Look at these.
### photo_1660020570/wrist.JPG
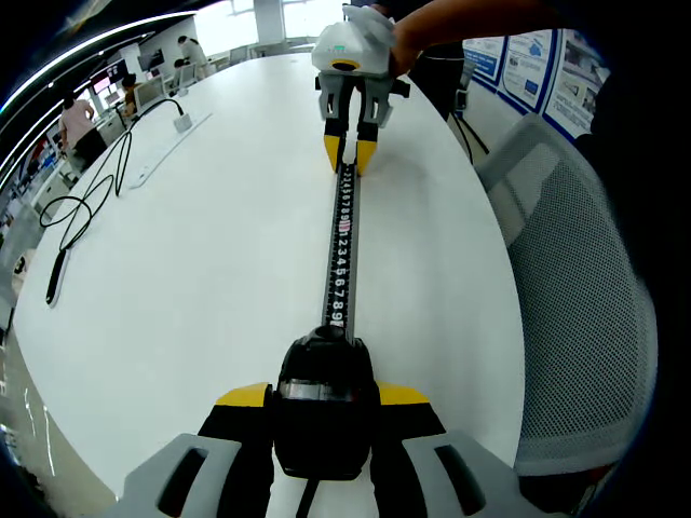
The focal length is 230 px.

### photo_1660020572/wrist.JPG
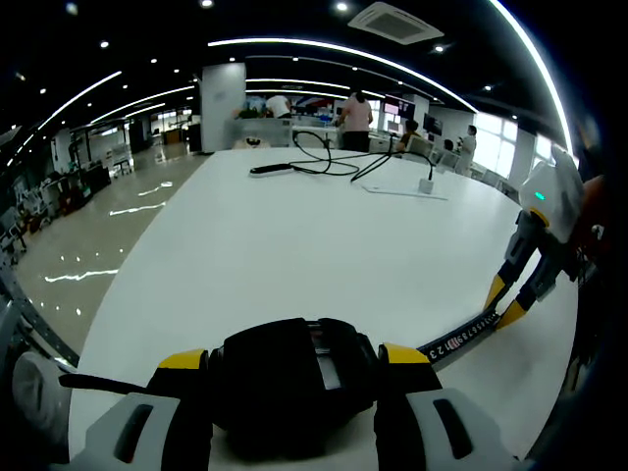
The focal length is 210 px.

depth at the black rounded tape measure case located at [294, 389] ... 0.057 metres
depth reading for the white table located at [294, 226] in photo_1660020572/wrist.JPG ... 0.300 metres
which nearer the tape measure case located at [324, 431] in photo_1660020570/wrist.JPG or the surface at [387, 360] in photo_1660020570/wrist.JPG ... The tape measure case located at [324, 431] in photo_1660020570/wrist.JPG
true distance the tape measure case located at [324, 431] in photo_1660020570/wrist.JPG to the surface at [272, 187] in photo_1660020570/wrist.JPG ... 0.261 metres
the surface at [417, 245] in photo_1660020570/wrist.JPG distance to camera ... 0.219 metres
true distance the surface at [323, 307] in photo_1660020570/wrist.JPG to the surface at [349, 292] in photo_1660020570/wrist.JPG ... 0.025 metres
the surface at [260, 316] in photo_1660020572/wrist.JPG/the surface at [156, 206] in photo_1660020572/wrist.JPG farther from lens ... The surface at [156, 206] in photo_1660020572/wrist.JPG
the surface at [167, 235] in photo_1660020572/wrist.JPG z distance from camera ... 0.266 metres
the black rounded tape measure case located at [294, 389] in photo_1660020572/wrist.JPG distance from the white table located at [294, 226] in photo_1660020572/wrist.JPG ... 0.254 metres
